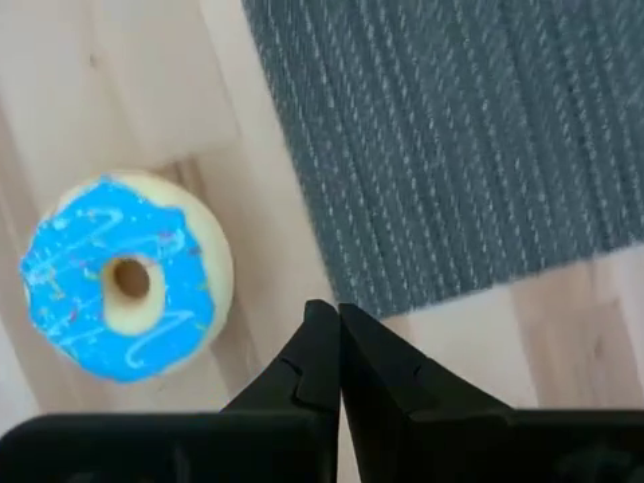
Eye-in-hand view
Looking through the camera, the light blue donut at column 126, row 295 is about 17.3cm away.
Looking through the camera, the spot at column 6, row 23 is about 17.5cm away.
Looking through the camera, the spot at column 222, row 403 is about 19.7cm away.
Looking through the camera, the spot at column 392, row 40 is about 17.7cm away.
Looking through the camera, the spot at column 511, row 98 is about 18.0cm away.
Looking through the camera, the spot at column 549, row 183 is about 18.4cm away.
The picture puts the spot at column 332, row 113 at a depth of 18.0cm.
